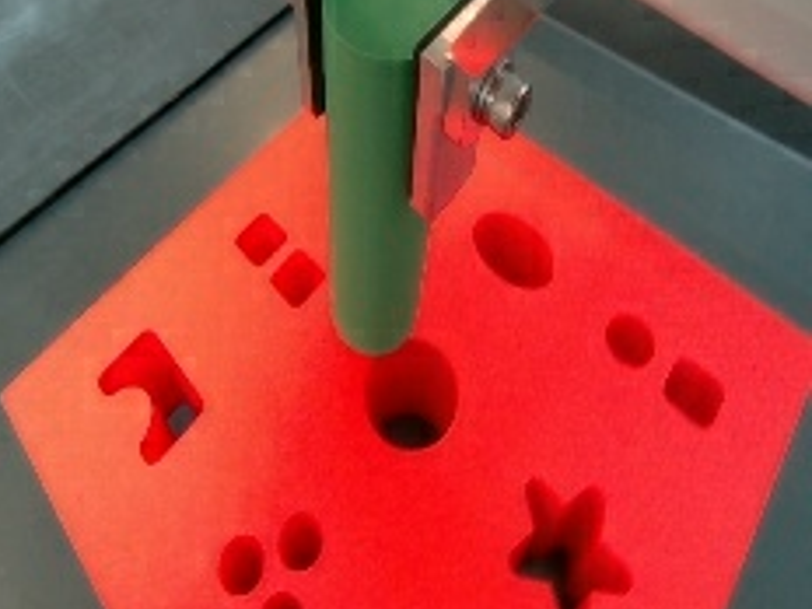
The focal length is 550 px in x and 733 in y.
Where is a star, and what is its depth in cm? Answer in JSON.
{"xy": [565, 547], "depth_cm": 20.4}
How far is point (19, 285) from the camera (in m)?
0.30
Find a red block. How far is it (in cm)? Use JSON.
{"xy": [565, 477], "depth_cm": 18.7}
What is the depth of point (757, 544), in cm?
21.8
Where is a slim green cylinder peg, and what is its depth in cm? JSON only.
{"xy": [379, 8], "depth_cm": 12.2}
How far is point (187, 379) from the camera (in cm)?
21.5
